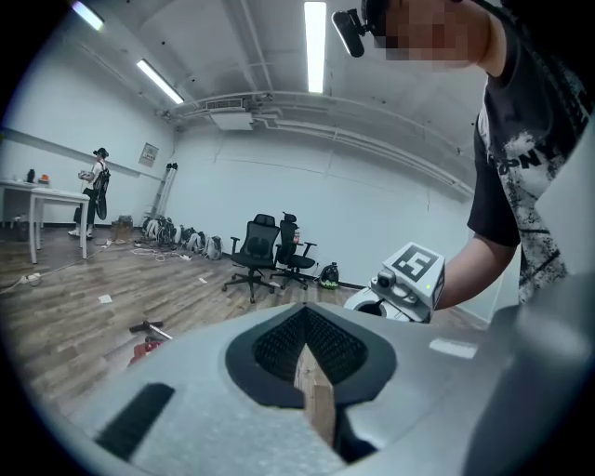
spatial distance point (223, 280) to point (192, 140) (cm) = 393
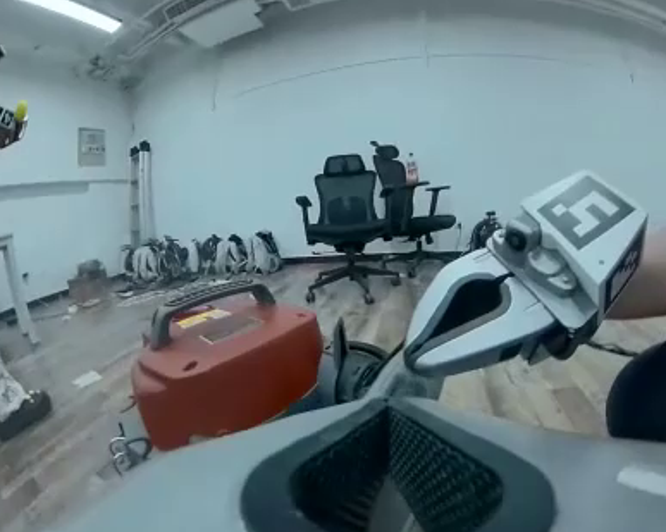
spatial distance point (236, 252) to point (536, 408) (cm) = 300
